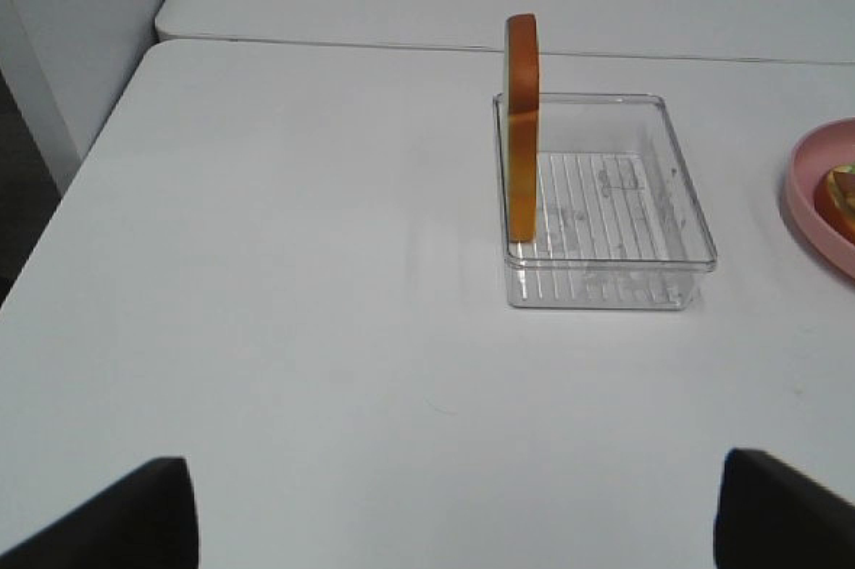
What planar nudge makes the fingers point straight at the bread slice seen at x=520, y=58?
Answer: You'd go 4.6 cm to the right and 6.4 cm up.
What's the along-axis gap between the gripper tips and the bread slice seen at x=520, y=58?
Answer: 37.3 cm along the approach axis.
